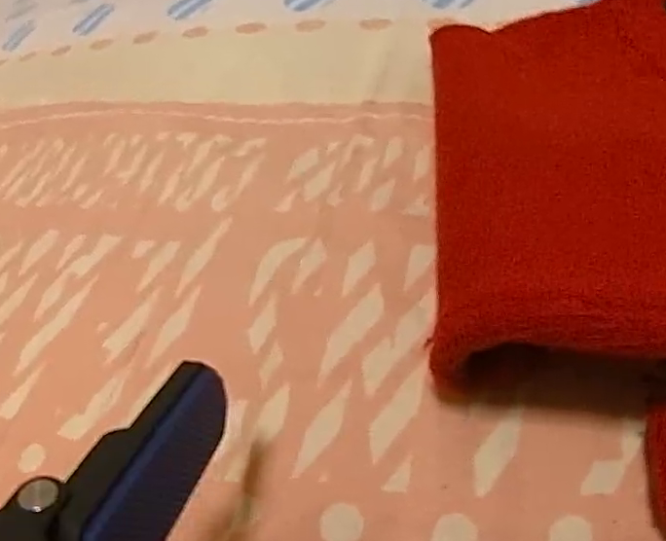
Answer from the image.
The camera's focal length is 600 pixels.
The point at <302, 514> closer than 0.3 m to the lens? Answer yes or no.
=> Yes.
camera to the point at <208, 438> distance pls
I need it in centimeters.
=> ~11.2 cm.
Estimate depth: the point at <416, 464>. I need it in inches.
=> ~5.2 in.
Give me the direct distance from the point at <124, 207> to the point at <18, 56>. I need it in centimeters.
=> ~21.0 cm.
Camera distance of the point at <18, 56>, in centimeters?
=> ~33.7 cm.
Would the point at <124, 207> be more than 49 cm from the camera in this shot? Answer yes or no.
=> No.
